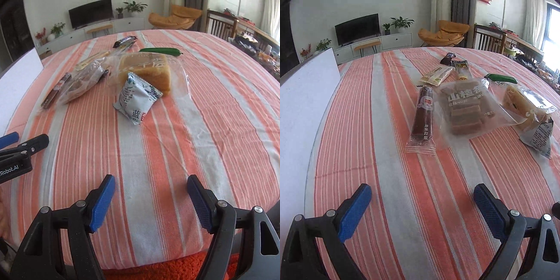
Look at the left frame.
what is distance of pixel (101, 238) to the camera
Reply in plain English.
0.095m.
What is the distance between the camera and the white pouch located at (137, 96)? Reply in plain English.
That's 0.145m.
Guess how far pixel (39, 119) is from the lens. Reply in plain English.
Maybe 0.189m.
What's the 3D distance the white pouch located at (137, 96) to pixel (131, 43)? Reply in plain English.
I get 0.272m.
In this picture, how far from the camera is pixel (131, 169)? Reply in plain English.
Close to 0.131m.
